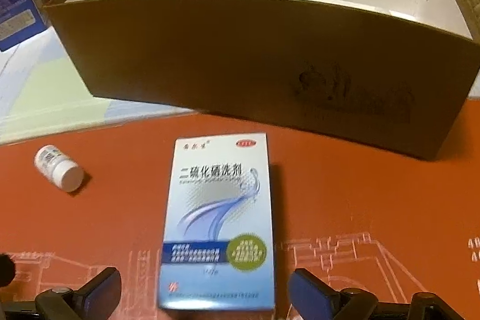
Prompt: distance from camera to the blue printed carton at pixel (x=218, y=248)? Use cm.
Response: 19 centimetres.

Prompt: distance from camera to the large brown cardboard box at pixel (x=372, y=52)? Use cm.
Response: 18 centimetres.

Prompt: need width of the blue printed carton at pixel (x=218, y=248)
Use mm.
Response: 63 millimetres.

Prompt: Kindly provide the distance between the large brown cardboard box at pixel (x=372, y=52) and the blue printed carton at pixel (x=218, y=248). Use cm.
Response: 15 centimetres.

